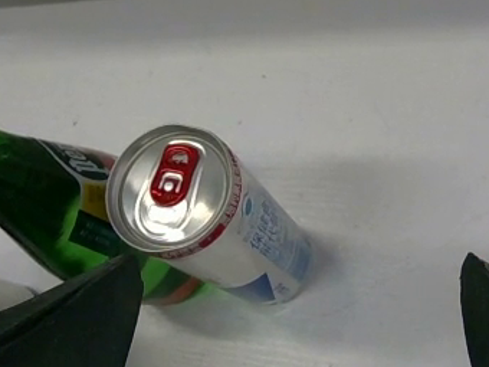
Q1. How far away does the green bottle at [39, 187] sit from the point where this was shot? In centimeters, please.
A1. The photo places the green bottle at [39, 187] at a depth of 21.2cm.

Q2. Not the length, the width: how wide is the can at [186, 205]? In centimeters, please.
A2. The true width of the can at [186, 205] is 4.8cm.

